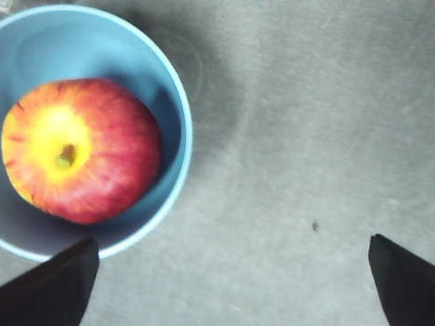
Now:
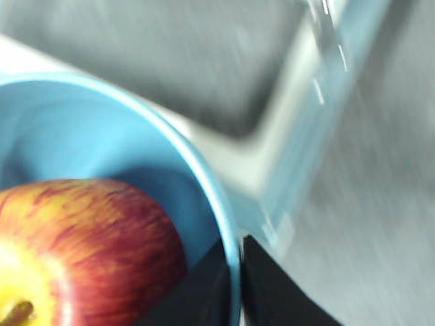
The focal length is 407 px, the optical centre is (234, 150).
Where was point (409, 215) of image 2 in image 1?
out of view
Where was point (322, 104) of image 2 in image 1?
out of view
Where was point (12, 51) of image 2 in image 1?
out of view
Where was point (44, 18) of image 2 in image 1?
out of view
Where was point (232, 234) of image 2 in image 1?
moved
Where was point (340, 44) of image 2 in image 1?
out of view
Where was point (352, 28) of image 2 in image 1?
out of view
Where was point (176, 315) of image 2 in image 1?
on the gripper
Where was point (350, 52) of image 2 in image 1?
out of view
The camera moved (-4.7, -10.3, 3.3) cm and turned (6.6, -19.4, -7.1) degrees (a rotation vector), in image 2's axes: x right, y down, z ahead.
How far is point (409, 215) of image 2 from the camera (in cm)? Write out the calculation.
Same point in image 1: out of view, so can't triangulate
Depth: about 22.5 cm
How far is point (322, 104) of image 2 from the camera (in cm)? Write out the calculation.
Same point in image 1: out of view, so can't triangulate
Depth: about 24.9 cm
